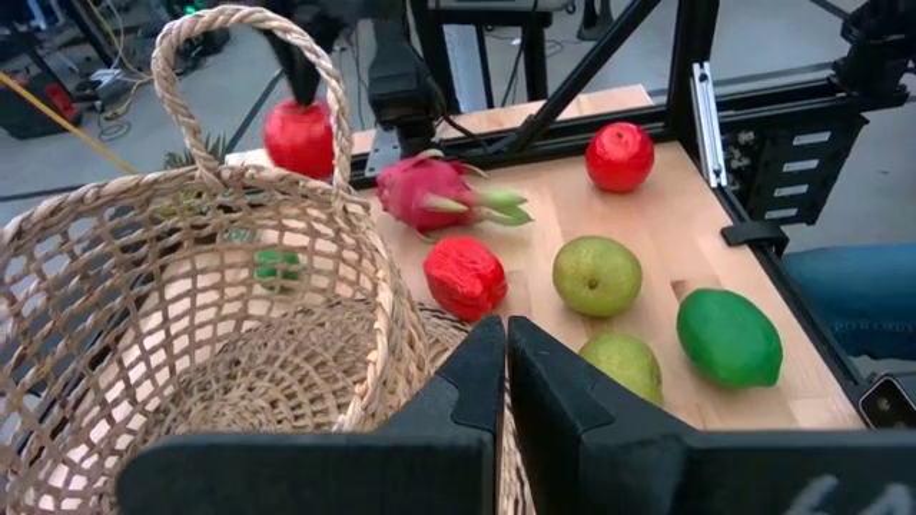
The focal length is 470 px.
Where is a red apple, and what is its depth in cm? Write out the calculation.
Position in the image: (621, 150)
Edge pixels: (619, 123), (619, 192)
Apparent span = 192 - 123 = 69 px
Real span ≈ 8.1 cm
Distance from the camera = focal length × real span / apparent span = 470 × 8.1 / 69 = 55.2 cm
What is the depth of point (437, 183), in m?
0.54
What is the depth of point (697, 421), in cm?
36.3
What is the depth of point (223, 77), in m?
3.57
